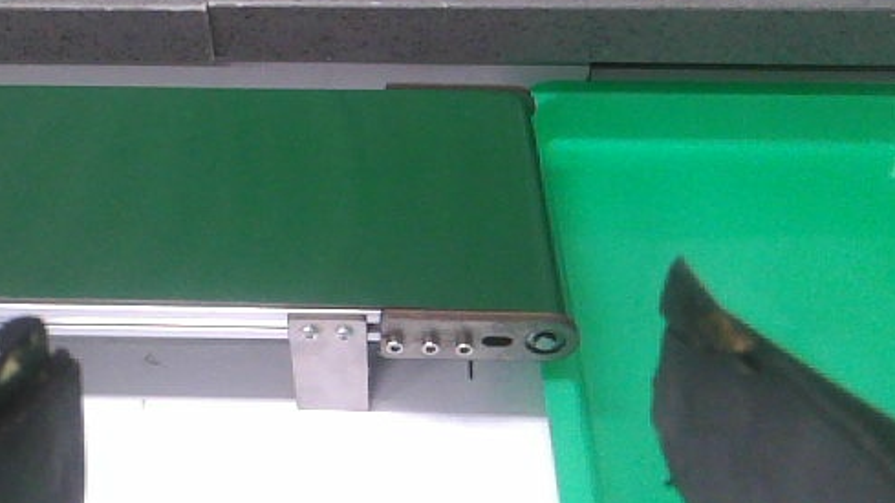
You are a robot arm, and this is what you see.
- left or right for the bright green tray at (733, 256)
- right
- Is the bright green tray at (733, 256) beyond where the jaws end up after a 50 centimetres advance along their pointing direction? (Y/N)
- N
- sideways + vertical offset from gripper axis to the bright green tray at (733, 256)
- 20.2 centimetres to the right / 16.3 centimetres down
